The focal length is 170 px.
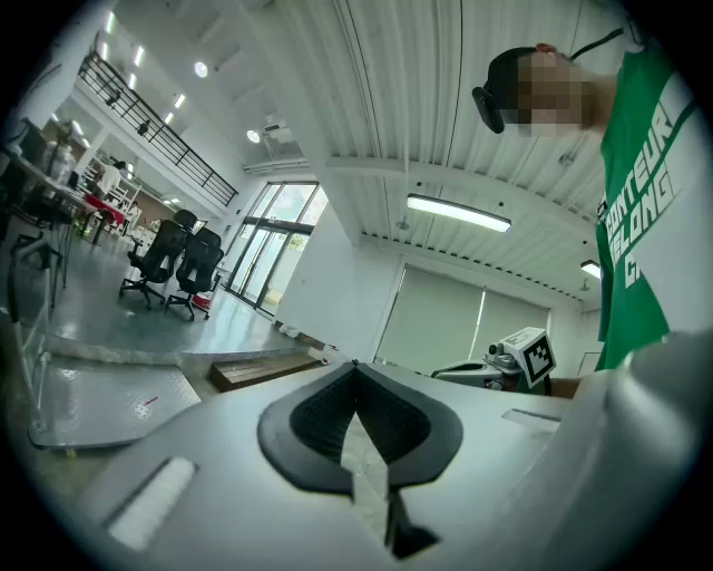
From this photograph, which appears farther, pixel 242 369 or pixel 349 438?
pixel 242 369

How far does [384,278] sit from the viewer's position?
3366 millimetres

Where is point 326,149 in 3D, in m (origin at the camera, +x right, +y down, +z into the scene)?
(-0.359, -1.604, 1.741)

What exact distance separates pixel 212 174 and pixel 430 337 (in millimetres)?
8460

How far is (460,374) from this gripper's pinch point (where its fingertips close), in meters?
0.208

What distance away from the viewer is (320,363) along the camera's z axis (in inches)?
116.53

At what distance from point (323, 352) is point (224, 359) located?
1941 mm

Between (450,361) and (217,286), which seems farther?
(450,361)

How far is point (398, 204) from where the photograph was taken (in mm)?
2356

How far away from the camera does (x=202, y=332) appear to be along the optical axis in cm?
150.6

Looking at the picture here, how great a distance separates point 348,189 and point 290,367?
271.0cm

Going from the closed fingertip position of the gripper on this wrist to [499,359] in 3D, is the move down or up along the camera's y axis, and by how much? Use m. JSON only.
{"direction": "down", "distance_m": 0.070}

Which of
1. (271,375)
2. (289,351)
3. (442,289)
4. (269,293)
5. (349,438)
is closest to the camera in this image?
(349,438)

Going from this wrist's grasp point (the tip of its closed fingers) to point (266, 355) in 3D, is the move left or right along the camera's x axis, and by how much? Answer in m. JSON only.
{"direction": "left", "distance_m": 1.224}

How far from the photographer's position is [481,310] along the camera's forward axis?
9.479ft

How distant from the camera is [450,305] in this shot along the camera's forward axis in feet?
10.081

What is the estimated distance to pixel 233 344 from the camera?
5.604ft

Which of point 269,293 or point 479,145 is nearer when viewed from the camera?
point 479,145

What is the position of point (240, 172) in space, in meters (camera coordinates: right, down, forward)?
(-4.767, -4.482, 5.404)

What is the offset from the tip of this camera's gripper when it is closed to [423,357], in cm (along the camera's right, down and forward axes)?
(126.1, 137.9, 280.0)

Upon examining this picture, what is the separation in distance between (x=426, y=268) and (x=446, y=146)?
2356 mm

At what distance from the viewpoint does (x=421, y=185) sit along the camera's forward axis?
182.4cm

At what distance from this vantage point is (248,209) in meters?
5.434

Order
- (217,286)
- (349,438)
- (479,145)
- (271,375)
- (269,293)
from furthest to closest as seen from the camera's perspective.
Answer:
1. (269,293)
2. (217,286)
3. (271,375)
4. (349,438)
5. (479,145)

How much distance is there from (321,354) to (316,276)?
5.477 ft

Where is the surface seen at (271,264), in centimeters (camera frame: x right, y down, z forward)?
(-244.5, -48.0, 454.4)

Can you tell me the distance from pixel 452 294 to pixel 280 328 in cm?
364.4
